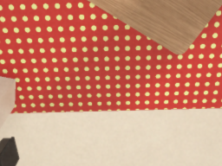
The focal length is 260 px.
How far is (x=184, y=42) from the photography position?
0.289 m

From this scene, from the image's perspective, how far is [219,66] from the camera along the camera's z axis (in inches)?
11.95

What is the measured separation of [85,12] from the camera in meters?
0.279

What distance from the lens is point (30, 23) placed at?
28.6 centimetres

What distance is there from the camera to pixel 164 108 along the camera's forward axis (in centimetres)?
33.2
